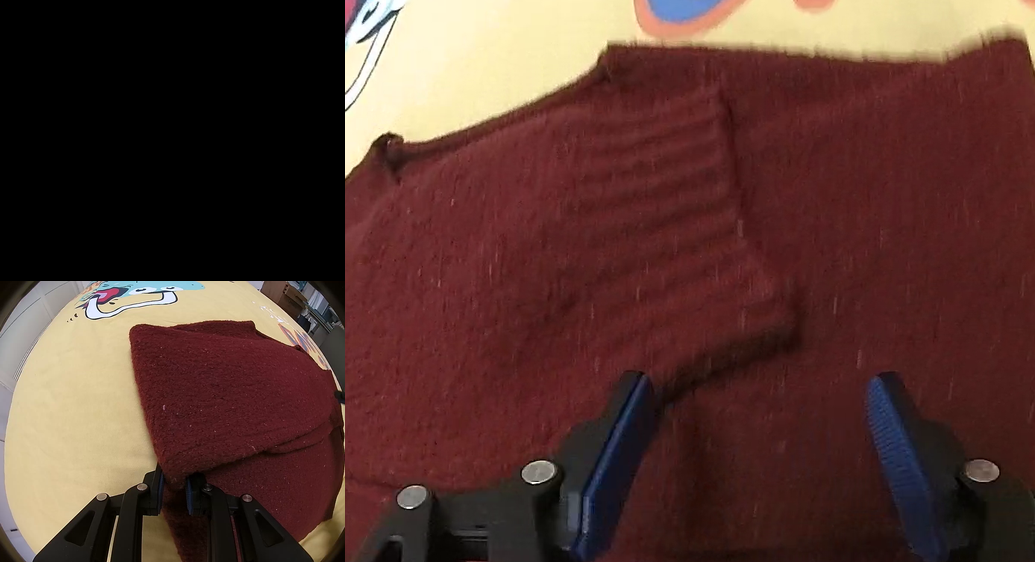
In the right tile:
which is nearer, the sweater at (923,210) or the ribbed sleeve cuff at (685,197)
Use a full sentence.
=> Of the sweater at (923,210) and the ribbed sleeve cuff at (685,197), the lower depth value goes to the sweater.
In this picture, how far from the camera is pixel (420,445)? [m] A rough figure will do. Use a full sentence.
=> The camera depth at pixel (420,445) is 0.19 metres.
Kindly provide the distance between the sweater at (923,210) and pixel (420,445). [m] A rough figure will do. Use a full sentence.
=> The sweater at (923,210) and pixel (420,445) sit about 0.24 metres from each other.
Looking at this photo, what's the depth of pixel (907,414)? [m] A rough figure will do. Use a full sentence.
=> Pixel (907,414) lies at roughly 0.09 metres from the camera.
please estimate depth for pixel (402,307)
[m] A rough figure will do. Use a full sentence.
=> The distance from the camera to pixel (402,307) comes out to 0.21 metres.
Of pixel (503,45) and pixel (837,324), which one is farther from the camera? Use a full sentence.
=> Ranking pixel (837,324) and pixel (503,45) by depth, the farther comes out as pixel (503,45).
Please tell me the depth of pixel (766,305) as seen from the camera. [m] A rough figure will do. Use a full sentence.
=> The distance from the camera to pixel (766,305) is 0.15 metres.
